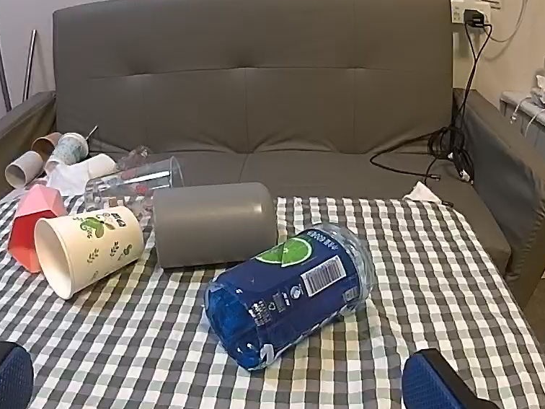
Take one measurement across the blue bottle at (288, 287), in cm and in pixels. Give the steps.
Real size ≈ 6.1 cm
Edge pixels: (266, 252), (315, 329)
Size in pixels = √((315 − 266)² + (329 − 252)²) = 91 px
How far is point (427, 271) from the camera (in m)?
0.368
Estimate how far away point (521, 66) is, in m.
1.091
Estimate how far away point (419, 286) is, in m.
0.353
